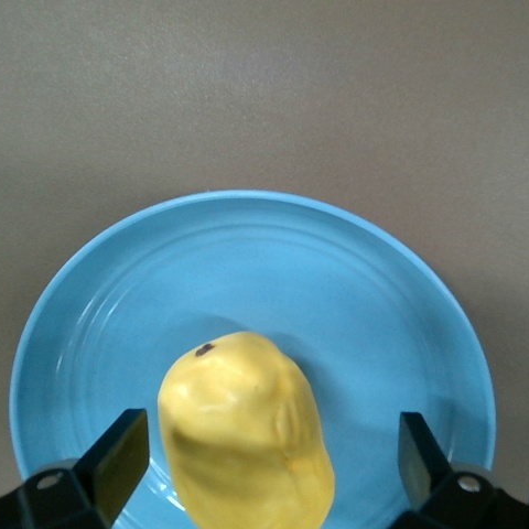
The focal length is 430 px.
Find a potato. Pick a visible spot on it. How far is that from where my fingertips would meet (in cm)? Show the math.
Where the fingertips would meet: pixel (277, 421), depth ≈ 16.4 cm
Potato: pixel (245, 431), depth ≈ 14.4 cm
Forward = object depth − fingertip depth = 14.4 − 16.4 = -2.0 cm
Right of the fingertips ≈ -1.0 cm
Down from the fingertips ≈ -0.4 cm
Total distance = √(forward² + right² + down²) = √((-2.0)² + (-1.0)² + (-0.4)²) = 2.3 cm
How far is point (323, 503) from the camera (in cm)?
16.2
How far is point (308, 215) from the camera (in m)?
0.168
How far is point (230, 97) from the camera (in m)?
0.179
